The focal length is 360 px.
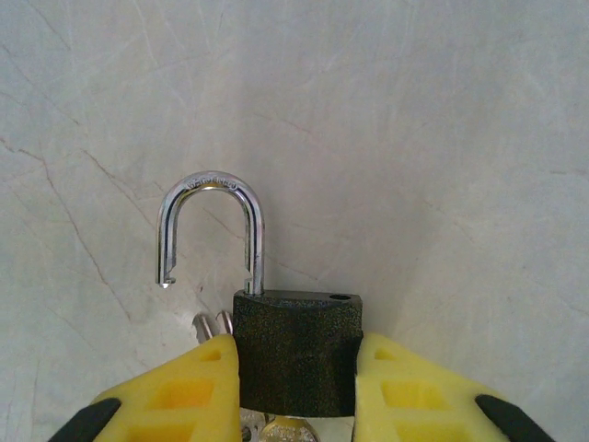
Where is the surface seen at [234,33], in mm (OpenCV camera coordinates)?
(-16, -54, 102)

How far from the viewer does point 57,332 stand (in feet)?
0.38

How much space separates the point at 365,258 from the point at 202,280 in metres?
0.05

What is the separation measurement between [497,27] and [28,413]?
0.18 meters

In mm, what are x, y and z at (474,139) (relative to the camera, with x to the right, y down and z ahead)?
(46, -21, 90)

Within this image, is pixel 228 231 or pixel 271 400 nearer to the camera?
pixel 271 400

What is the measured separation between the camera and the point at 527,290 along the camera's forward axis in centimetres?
8.8

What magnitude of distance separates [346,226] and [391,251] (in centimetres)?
1.3

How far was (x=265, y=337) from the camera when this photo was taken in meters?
0.08

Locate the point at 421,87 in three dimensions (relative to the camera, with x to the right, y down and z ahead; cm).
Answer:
(3.4, -3.4, 9.2)

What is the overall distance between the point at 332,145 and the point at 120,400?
7.5 cm

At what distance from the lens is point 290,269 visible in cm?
10.0

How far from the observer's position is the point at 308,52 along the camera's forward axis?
0.10 meters

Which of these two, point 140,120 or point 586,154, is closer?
point 586,154

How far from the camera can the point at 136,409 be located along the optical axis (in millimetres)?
60

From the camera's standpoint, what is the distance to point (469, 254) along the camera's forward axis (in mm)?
91

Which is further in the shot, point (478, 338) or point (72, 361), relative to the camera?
point (72, 361)

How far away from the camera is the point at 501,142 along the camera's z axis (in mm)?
89

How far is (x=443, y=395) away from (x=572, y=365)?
47mm

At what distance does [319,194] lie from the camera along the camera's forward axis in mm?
98
